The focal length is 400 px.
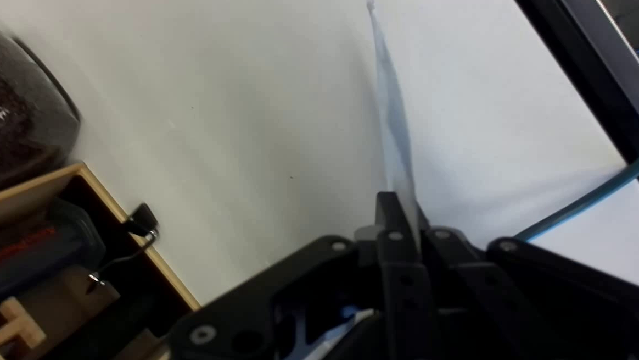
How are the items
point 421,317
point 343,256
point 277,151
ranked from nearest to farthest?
point 421,317
point 343,256
point 277,151

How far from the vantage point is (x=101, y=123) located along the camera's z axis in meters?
0.469

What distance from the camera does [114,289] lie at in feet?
1.716

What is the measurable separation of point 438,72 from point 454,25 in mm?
33

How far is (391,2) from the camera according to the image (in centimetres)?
29.1

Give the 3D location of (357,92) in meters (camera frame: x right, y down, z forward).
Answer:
(0.031, -0.071, 0.328)

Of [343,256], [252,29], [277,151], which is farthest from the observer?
[277,151]

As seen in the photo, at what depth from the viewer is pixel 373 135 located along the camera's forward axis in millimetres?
335

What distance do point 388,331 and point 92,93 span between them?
48.1 cm

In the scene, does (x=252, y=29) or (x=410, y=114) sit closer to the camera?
(x=410, y=114)

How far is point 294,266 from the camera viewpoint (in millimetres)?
110

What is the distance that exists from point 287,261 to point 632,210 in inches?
11.09

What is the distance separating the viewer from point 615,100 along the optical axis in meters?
0.264

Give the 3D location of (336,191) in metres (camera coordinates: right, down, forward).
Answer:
(0.015, 0.011, 0.371)

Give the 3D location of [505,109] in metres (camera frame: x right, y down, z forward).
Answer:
(0.132, -0.050, 0.285)

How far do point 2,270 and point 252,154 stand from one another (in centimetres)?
28.3

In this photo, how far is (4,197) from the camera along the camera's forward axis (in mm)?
423

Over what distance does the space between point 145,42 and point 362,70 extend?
0.228m

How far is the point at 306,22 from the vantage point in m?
0.324

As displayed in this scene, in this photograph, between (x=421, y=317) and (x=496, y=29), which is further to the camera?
(x=496, y=29)

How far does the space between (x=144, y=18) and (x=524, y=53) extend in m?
0.337

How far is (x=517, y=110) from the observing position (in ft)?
0.927

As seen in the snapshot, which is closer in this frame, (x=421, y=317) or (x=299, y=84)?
(x=421, y=317)
